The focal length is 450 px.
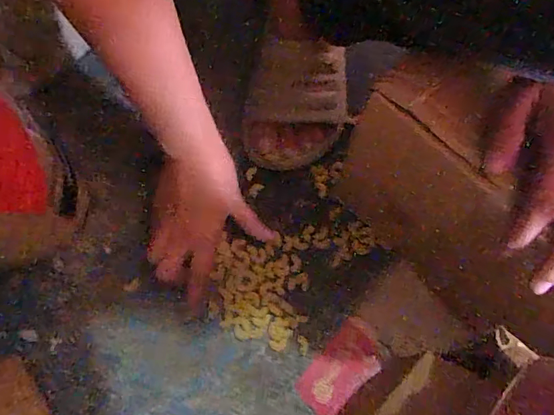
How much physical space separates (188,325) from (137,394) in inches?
2.85

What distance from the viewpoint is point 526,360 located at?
24.2cm

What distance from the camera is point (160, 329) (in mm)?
427

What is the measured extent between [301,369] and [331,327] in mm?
47

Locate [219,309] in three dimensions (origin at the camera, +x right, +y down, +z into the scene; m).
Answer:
(-0.054, 0.096, 0.432)

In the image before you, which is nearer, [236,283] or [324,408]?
[324,408]

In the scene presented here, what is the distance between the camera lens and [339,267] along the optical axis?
1.452 feet

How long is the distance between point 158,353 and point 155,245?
101 millimetres

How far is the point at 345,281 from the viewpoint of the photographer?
1.432 feet

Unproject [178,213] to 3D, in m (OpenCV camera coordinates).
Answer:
(-0.084, 0.005, 0.390)

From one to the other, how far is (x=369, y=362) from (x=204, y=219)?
0.194 metres

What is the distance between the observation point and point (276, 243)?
1.472 ft

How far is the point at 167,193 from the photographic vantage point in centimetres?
38.9

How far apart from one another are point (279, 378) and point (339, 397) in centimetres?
5.5

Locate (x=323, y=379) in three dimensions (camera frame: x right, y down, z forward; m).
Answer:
(0.041, 0.155, 0.410)

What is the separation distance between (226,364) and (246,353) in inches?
0.79

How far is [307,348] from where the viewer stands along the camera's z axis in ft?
1.380

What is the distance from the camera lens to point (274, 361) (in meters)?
0.417

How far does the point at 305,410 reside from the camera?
0.402 m
